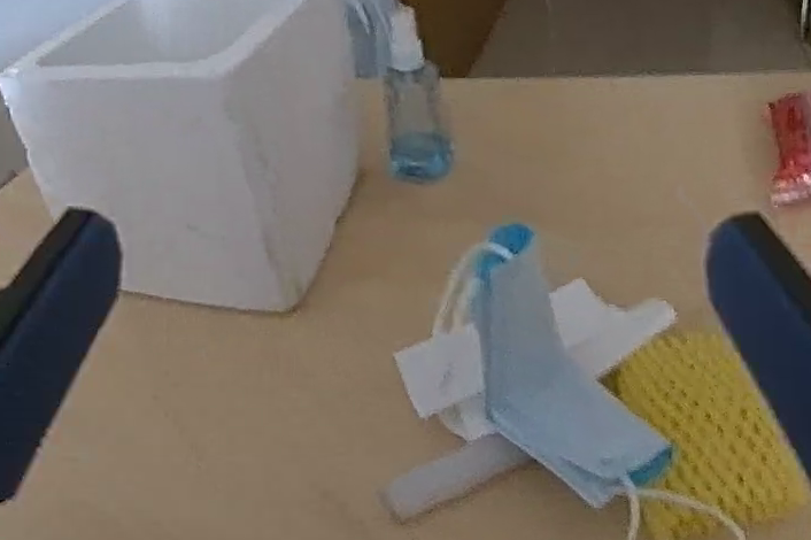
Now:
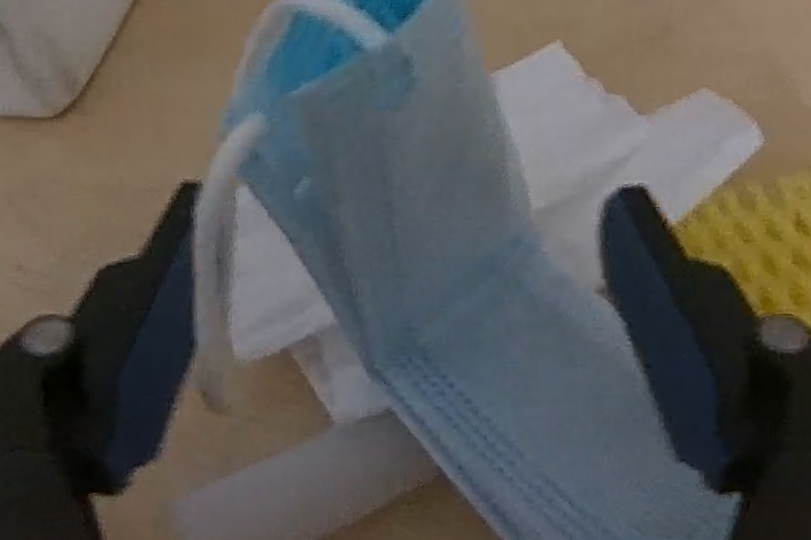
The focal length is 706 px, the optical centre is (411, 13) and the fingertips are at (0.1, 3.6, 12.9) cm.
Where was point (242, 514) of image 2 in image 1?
[422, 482]
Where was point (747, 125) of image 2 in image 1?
[670, 312]
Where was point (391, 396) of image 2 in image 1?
[495, 425]
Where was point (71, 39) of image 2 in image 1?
[302, 269]
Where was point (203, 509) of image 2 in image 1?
[401, 481]
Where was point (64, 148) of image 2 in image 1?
[297, 330]
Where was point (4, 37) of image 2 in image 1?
[275, 266]
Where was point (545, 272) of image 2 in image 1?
[571, 370]
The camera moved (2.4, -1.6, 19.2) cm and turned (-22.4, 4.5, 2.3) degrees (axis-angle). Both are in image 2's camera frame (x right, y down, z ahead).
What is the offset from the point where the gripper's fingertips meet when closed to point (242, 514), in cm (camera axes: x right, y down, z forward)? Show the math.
In image 1: (422, 482)
Lens distortion: too large to triangulate
Depth: about 11.9 cm
Right of the camera: about -3.6 cm
Down from the camera: about 10.7 cm
From the fingertips = (right, down, depth) - fingertips = (-3.6, 10.7, 11.9) - (0.1, 3.6, 12.9) = (-3.7, 7.1, -1.0) cm
Would closing now pinch that exact spot? no
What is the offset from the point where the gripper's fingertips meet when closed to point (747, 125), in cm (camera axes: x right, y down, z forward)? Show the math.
In image 1: (670, 312)
Lens distortion: too large to triangulate
Depth: about 15.7 cm
Right of the camera: about 8.2 cm
Down from the camera: about 2.7 cm
From the fingertips = (right, down, depth) - fingertips = (8.2, 2.7, 15.7) - (0.1, 3.6, 12.9) = (8.1, -0.9, 2.8) cm
Would closing now pinch that exact spot? no
